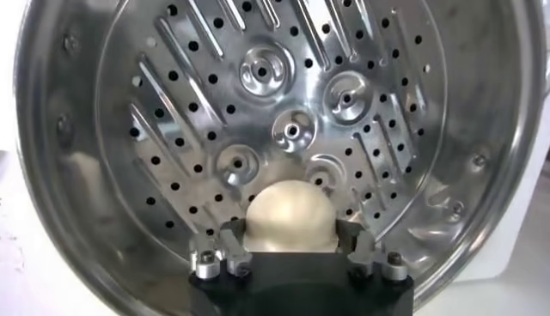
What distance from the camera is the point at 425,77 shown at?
0.241 meters

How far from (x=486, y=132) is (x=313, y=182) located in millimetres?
141

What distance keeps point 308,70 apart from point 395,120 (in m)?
0.091

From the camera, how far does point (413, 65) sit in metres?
0.235

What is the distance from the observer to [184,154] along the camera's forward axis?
0.219 meters

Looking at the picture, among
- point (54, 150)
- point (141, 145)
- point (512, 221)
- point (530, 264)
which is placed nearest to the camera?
point (54, 150)

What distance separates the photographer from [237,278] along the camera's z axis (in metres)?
0.142

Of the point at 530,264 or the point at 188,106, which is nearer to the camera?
the point at 188,106

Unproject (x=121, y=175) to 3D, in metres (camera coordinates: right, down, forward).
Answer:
(-0.113, 0.010, 0.205)

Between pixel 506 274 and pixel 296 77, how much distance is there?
681 millimetres

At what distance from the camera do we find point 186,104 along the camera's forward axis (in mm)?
207

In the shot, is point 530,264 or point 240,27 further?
point 530,264

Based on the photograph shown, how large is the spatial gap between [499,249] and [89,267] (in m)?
0.687

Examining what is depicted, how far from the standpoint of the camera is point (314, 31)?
20.8 cm

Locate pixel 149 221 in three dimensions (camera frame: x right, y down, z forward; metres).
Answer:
(-0.102, 0.047, 0.226)

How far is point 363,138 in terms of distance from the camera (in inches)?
9.66

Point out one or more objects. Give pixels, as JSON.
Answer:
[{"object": "baozi", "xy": [289, 215]}]

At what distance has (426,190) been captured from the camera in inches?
10.53
